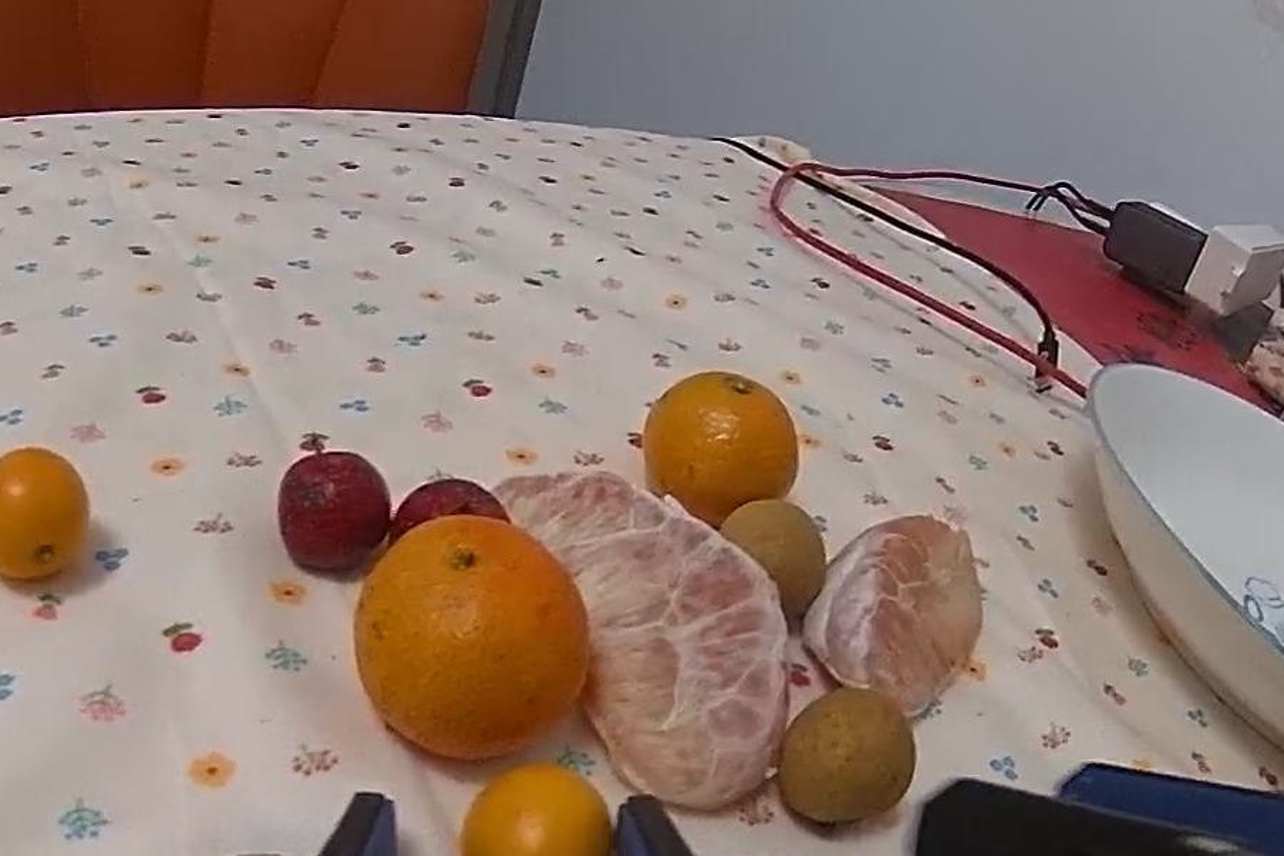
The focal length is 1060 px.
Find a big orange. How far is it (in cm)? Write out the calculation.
Location: (469, 634)
Edges: (472, 515), (472, 762)
Apparent span = 762 - 515 = 247 px
Real span ≈ 4.4 cm
Distance from the camera = focal length × real span / apparent span = 1060 × 4.4 / 247 = 18.9 cm
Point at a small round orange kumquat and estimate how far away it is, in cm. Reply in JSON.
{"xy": [536, 852], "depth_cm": 15.7}
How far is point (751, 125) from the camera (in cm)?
136.1
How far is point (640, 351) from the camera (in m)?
0.328
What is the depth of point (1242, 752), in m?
0.243
